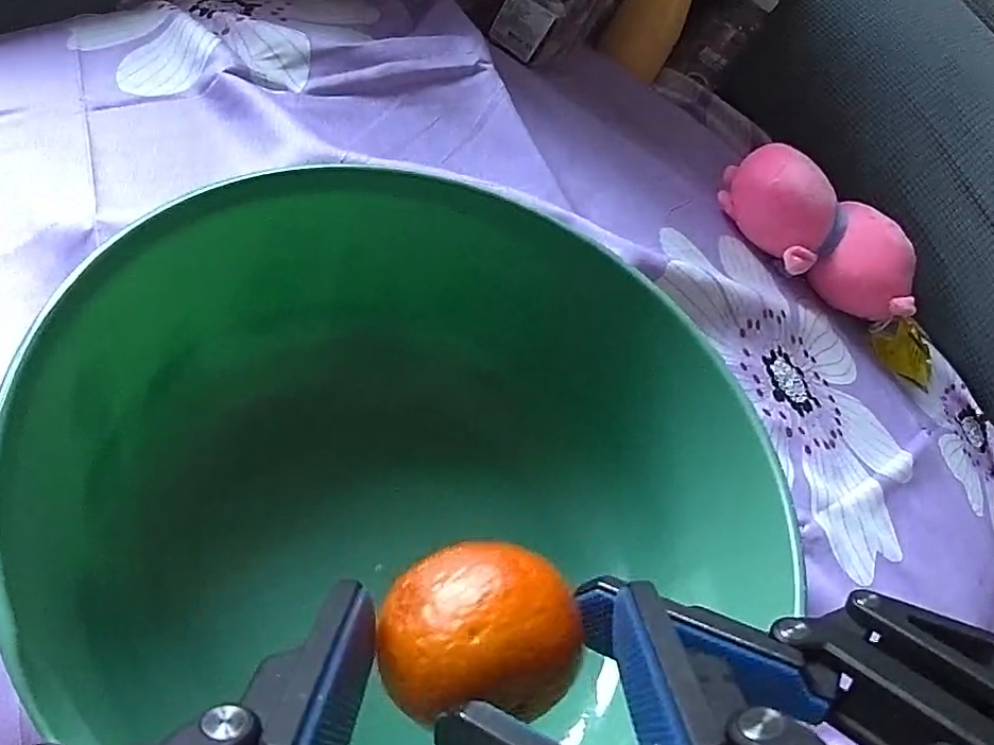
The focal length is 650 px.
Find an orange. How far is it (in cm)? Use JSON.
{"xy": [479, 621], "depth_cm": 10.3}
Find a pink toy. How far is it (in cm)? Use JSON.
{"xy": [851, 252], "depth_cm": 43.4}
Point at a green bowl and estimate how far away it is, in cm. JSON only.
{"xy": [302, 381], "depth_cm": 21.8}
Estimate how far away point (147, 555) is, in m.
0.17
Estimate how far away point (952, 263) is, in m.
0.50
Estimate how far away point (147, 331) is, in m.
0.16
